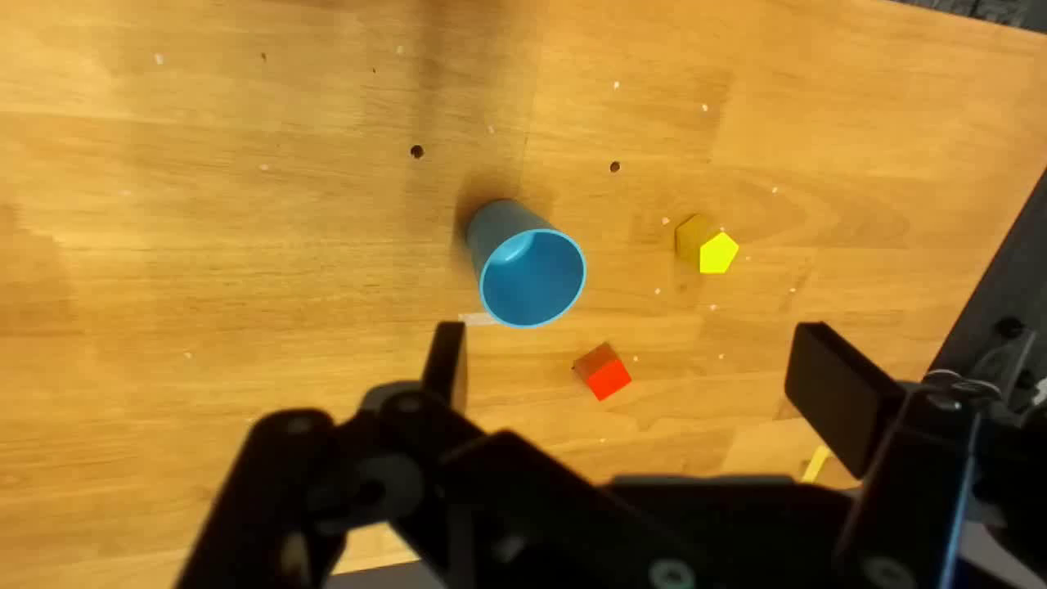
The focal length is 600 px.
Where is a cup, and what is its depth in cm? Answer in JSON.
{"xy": [528, 260], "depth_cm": 48.6}
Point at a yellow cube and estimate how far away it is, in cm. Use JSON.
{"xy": [707, 248], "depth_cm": 51.4}
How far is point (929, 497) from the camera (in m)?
0.086
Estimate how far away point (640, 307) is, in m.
0.555
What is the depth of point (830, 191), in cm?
56.0
